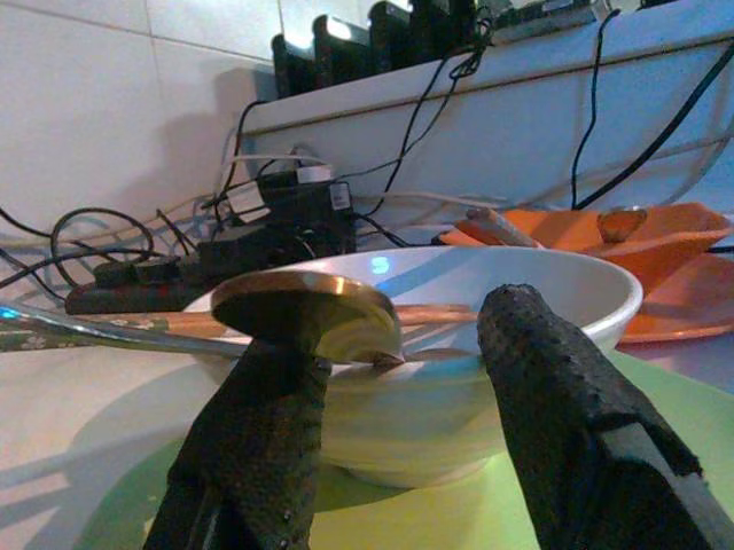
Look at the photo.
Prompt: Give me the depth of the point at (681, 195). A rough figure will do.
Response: Depth: 18 inches.

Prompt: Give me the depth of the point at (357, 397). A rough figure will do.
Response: Depth: 4 inches.

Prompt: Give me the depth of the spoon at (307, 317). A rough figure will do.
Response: Depth: 3 inches.

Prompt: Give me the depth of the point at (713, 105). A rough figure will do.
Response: Depth: 16 inches.

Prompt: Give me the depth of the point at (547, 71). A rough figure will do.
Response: Depth: 19 inches.

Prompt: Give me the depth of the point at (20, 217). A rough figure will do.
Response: Depth: 20 inches.

